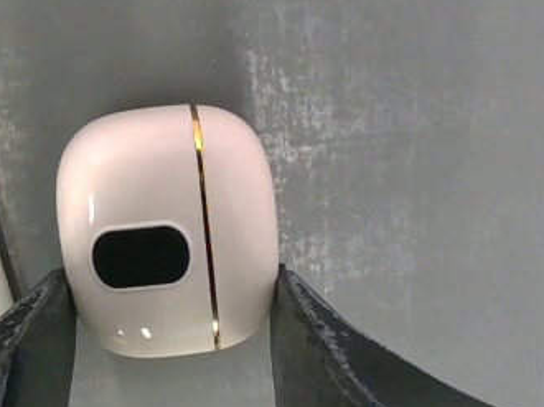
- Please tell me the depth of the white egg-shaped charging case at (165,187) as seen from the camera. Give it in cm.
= 12.5
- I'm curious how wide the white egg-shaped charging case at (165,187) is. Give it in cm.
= 4.3
